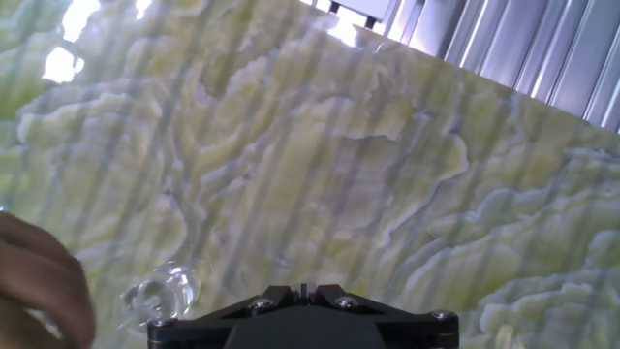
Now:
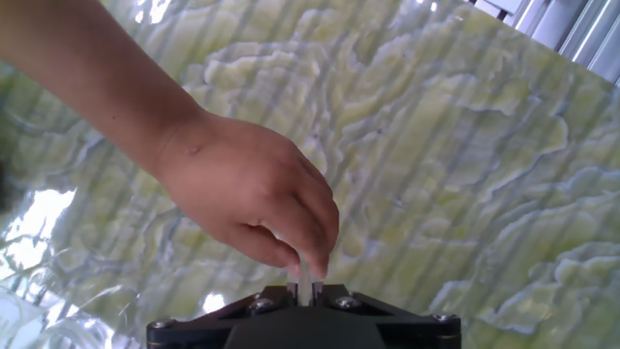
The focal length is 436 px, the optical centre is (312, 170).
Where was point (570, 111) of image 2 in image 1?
[465, 127]
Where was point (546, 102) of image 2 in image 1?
[436, 119]
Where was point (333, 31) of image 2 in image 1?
[172, 62]
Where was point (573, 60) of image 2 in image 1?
[461, 66]
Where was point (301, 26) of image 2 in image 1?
[132, 60]
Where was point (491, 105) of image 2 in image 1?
[373, 130]
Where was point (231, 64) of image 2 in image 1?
[49, 115]
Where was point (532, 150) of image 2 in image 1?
[429, 178]
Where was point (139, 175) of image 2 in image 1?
out of view
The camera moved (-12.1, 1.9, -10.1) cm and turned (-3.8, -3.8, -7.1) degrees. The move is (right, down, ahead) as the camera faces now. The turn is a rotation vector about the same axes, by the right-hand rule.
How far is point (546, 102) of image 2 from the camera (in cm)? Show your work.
Match in image 1: (436, 119)
Lens distortion: small
Without the rotation = (436, 119) rotated by (3.8, 3.8, 7.1) degrees = (477, 106)
Parallax in x = 477 - 546 = -69 px
Pixels from centre = 477 - 312 = 165 px
Depth = (focal length * move right - pixels from centre * move ahead) / parallax = (436 * (-12.1) - 165 * (-10.1)) / (-69) = (-5275.6 - (-1666.5)) / (-69) = -3609.1 / (-69) = 52.3 cm
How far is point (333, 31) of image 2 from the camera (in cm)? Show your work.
Match in image 1: (172, 62)
Lens distortion: small
Without the rotation = (172, 62) rotated by (3.8, 3.8, 7.1) degrees = (217, 18)
Parallax in x = 217 - 333 = -116 px
Pixels from centre = 217 - 312 = -95 px
Depth = (focal length * move right - pixels from centre * move ahead) / parallax = (436 * (-12.1) - (-95) * (-10.1)) / (-116) = (-5275.6 - 959.5) / (-116) = -6235.1 / (-116) = 53.8 cm
